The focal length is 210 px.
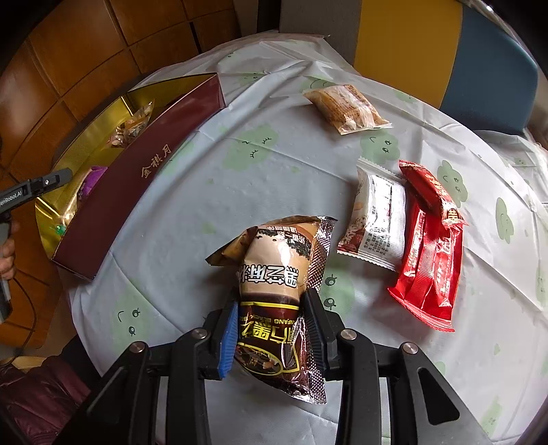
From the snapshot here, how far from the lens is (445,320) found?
102 mm

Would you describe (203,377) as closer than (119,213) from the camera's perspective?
Yes

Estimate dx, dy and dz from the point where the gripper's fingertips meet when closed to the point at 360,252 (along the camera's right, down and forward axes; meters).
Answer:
(0.057, -0.028, 0.003)

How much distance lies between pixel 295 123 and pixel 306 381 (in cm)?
22.9

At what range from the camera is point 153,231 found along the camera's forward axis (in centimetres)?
16.1

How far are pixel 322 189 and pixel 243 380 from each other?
0.15 metres

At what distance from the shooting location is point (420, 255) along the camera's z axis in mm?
121

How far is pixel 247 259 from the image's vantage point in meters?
0.11

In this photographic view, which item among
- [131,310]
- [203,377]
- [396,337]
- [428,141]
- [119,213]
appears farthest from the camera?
[428,141]

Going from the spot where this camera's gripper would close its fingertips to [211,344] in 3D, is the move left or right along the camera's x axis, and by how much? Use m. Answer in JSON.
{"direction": "left", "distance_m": 0.025}

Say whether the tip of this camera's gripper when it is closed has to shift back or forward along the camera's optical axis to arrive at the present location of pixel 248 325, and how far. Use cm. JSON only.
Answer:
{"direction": "back", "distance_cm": 3.1}

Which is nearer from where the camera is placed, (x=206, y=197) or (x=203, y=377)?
(x=203, y=377)

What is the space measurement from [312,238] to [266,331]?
0.199ft

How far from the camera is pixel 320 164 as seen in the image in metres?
0.17

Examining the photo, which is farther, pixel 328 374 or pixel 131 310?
pixel 131 310

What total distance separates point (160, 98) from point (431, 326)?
0.45m

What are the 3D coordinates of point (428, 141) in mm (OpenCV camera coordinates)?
(189, -118, 183)

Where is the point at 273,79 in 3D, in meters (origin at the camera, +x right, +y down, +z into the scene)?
(0.001, -0.243, 0.254)

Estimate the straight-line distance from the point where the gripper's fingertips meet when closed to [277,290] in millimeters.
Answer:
29

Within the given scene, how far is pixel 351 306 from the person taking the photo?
12.5 centimetres

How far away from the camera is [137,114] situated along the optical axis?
21.8cm

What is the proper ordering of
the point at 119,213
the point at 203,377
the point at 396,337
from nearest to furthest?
the point at 203,377, the point at 396,337, the point at 119,213

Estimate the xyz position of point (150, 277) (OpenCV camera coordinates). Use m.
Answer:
(-0.096, 0.030, 0.143)

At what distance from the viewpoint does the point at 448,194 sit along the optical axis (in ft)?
0.42

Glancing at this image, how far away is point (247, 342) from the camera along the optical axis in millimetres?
95

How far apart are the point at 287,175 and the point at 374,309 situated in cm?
12.4

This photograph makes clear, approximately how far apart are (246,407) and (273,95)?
1.078 ft
